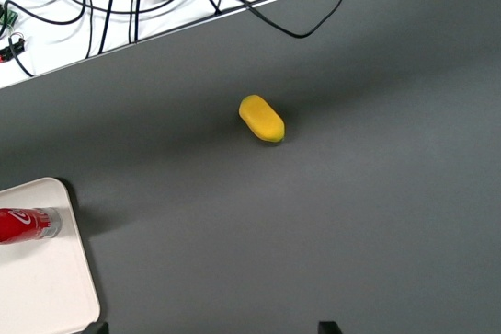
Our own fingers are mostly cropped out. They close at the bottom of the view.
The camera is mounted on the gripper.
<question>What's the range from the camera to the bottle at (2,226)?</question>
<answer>478 mm</answer>
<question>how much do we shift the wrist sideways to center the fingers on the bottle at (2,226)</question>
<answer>left: 305 mm</answer>
